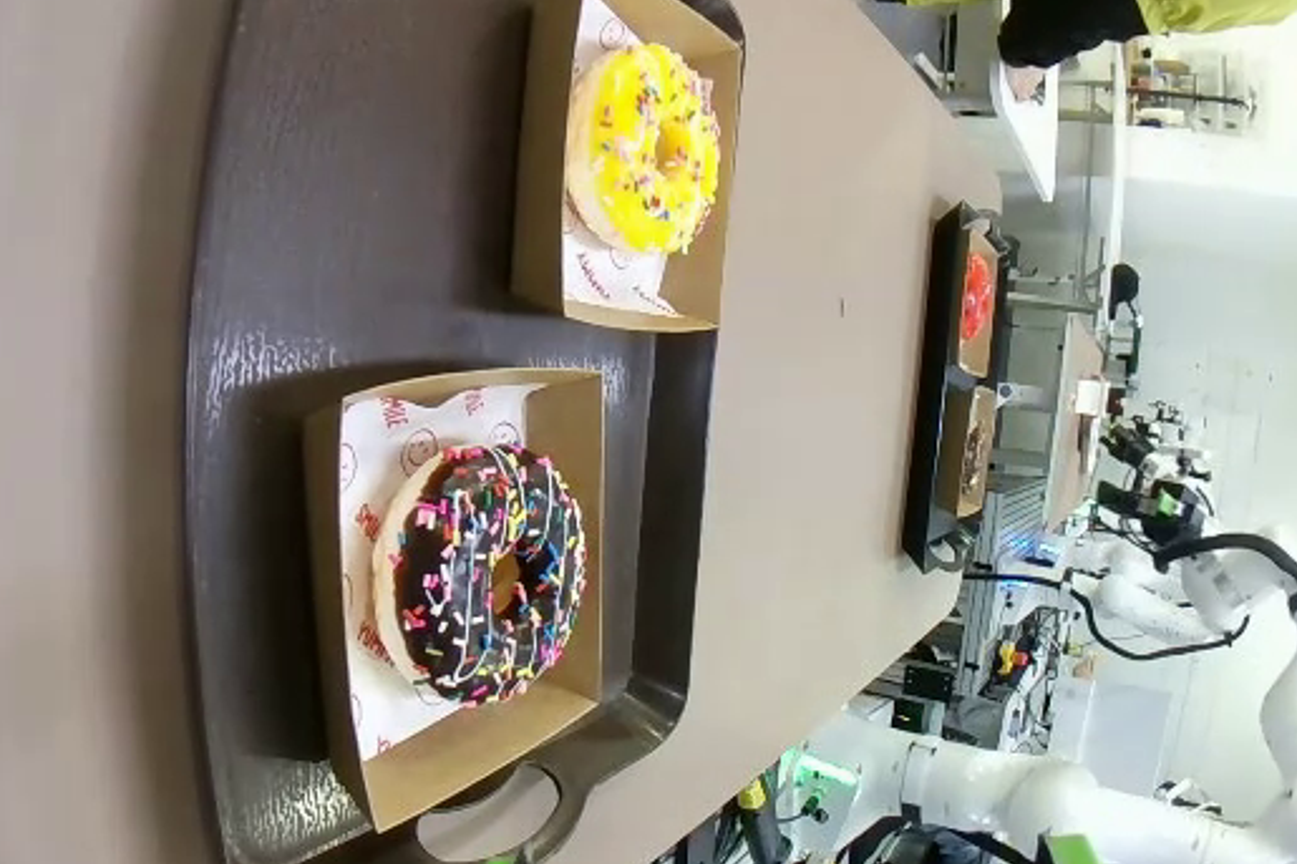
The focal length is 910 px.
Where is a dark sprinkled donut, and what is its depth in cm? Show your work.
Location: (479, 573)
Edge pixels: (481, 446), (496, 700)
Span in the image = sqrt((496 - 481)^2 + (700 - 446)^2) = 254 px
Real span: about 8.9 cm
Depth = focal length * real span / span in the image = 910 * 8.9 / 254 = 31.9 cm
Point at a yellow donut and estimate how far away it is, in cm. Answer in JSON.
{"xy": [645, 149], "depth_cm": 33.7}
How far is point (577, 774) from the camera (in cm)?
41.7
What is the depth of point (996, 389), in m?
1.051
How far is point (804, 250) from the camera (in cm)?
59.4
